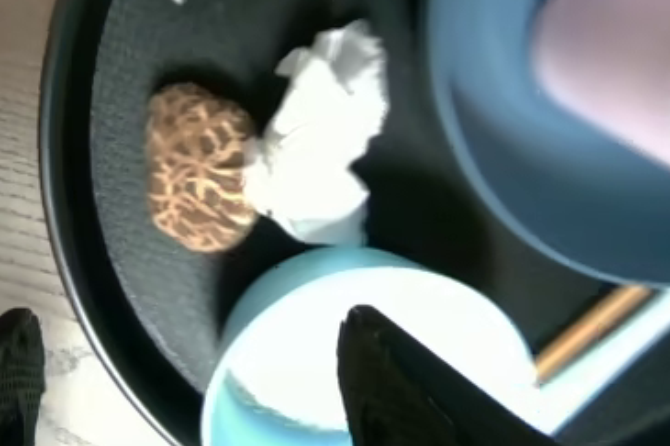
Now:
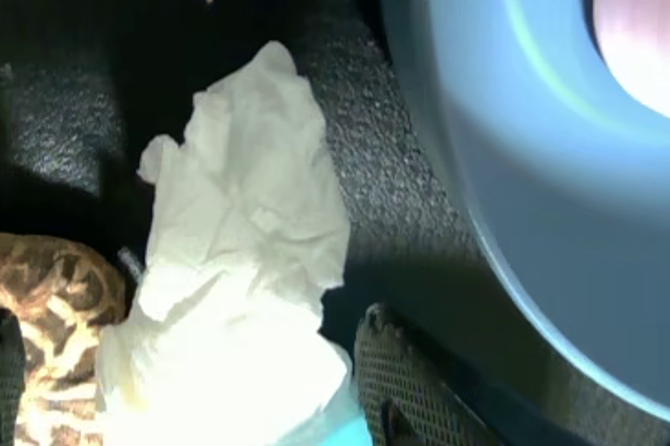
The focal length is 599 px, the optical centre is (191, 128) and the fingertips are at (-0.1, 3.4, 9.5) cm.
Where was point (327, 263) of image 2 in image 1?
[374, 124]
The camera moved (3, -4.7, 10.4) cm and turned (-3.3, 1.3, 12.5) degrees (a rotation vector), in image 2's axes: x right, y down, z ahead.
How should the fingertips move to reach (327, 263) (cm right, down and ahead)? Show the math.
Match in image 1: (374, 124)
Lens distortion: small
With the camera's turn undone = (374, 124) rotated by (3.3, -1.3, -12.5) degrees = (351, 52)
Parallax in y = 52 - 263 = -211 px
Pixels from centre = 52 - 128 = -76 px
Depth = (focal length * move down - pixels from centre * move ahead) / parallax = (599 * (-4.7) - (-76) * 10.4) / (-211) = (-2815.3 - (-790.4)) / (-211) = -2024.9 / (-211) = 9.6 cm
Right of the camera = (x - centre x) * depth / focal length = (327 - 191) * 9.6 / 599 = 2.2 cm
Down from the camera = (y - centre y) * depth / focal length = (263 - 128) * 9.6 / 599 = 2.2 cm
Offset = (right, down, depth) - fingertips = (2.2, 2.2, 9.6) - (-0.1, 3.4, 9.5) = (2.3, -1.2, 0.1) cm
Between the fingers? maybe
